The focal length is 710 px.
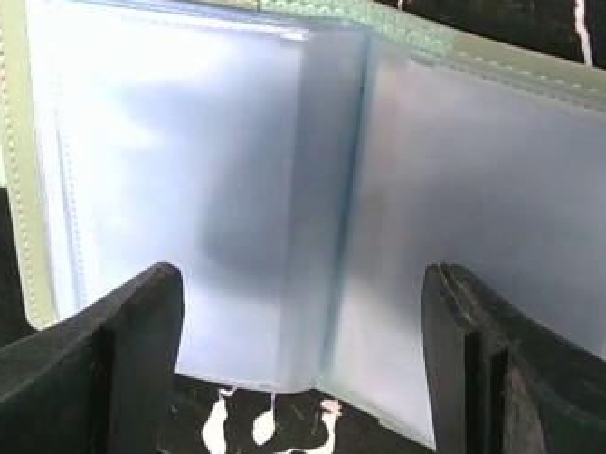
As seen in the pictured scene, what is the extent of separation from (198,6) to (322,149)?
0.038m

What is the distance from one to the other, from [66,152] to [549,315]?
0.110 metres

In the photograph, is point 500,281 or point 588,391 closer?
point 588,391

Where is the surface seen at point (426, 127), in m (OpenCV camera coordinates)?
(0.025, -0.020, 0.143)

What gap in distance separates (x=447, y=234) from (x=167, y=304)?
59mm

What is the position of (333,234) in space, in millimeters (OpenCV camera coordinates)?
(7, 2, 162)

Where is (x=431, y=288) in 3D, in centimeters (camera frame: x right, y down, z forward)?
(2.5, 1.2, 13.6)

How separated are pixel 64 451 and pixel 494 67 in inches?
3.88

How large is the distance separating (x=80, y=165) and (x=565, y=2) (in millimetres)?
107

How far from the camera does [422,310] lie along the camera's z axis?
0.495 ft

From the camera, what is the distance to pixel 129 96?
0.147m

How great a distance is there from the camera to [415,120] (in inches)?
5.64

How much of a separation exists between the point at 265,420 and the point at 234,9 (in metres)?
0.123

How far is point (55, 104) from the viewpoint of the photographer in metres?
0.154

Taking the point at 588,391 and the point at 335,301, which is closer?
the point at 588,391

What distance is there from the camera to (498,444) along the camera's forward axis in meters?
0.088

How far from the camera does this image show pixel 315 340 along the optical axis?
7.01 inches

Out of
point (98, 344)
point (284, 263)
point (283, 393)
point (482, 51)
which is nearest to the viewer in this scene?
point (98, 344)

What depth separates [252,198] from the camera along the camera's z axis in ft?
0.499

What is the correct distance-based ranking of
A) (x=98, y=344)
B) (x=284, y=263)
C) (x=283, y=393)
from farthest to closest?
(x=283, y=393)
(x=284, y=263)
(x=98, y=344)

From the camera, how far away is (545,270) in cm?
14.2

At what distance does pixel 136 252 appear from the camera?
168 mm

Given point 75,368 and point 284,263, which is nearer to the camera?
point 75,368
